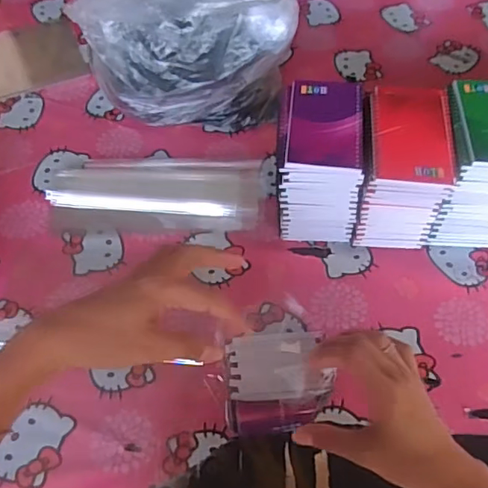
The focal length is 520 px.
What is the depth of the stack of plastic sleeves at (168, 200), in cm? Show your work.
Edge pixels: (45, 196), (266, 196)
Actual size ≈ 30.8 cm
Apparent size = 266 - 45 = 221 px
Distance = focal length * actual size / apparent size = 520 * 30.8 / 221 = 72.5 cm
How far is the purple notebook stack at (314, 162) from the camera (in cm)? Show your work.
Edge pixels: (320, 81), (319, 241)
Actual size ≈ 19.6 cm
Apparent size = sqrt((320 - 319)^2 + (241 - 81)^2) = 160 px
Distance = focal length * actual size / apparent size = 520 * 19.6 / 160 = 63.7 cm
